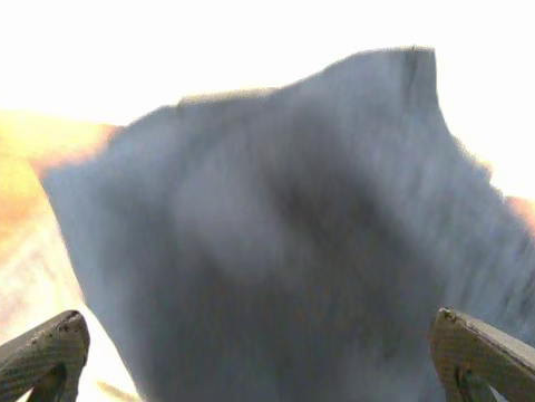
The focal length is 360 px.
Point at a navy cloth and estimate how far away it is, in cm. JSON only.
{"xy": [280, 223], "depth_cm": 21.7}
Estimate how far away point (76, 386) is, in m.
0.090
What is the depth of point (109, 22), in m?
0.275
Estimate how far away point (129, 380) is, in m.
0.179
